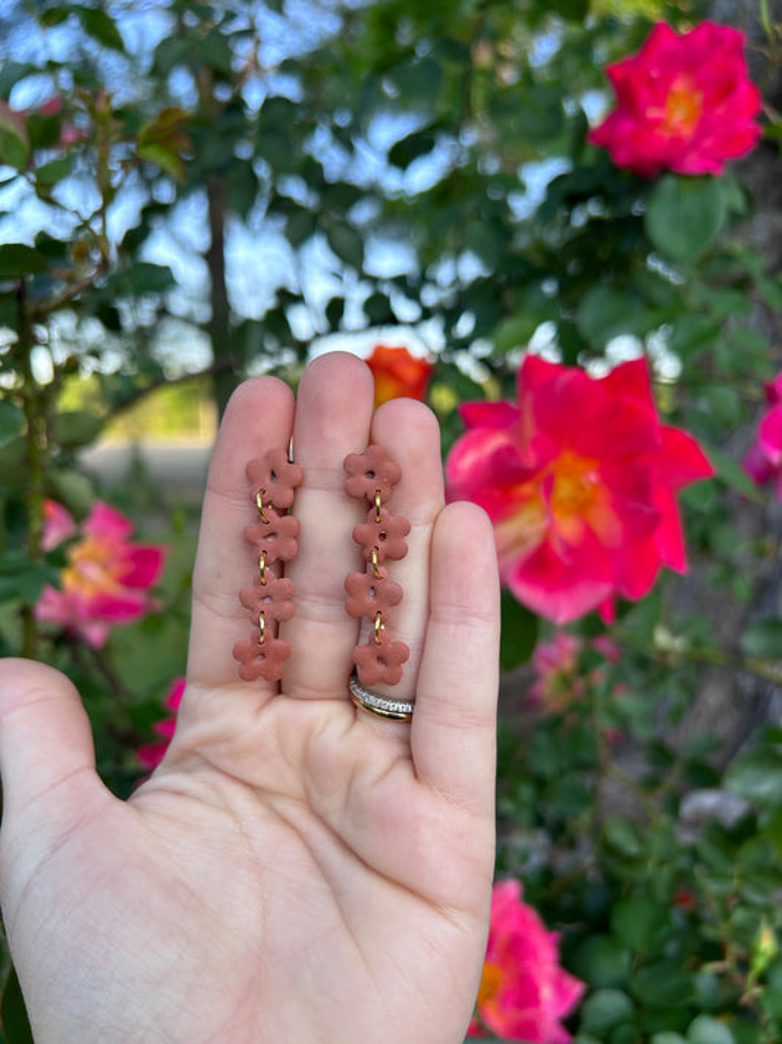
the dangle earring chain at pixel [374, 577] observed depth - 33.7 cm
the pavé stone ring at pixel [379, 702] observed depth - 34.0 cm
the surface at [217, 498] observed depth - 34.7 cm
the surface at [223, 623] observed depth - 34.8 cm
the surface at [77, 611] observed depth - 48.7 cm
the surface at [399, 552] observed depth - 33.5 cm
